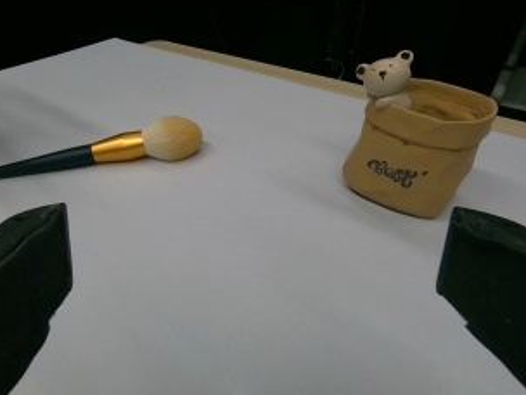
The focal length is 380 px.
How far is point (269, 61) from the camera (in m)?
1.484
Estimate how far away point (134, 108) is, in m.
0.436
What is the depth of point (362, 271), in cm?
22.8
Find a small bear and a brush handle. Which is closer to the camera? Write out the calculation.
Small bear: pixel (384, 75), depth ~ 23.4 cm
Brush handle: pixel (70, 158), depth ~ 32.6 cm
Comparison: 23.4 < 32.6
Closer: small bear
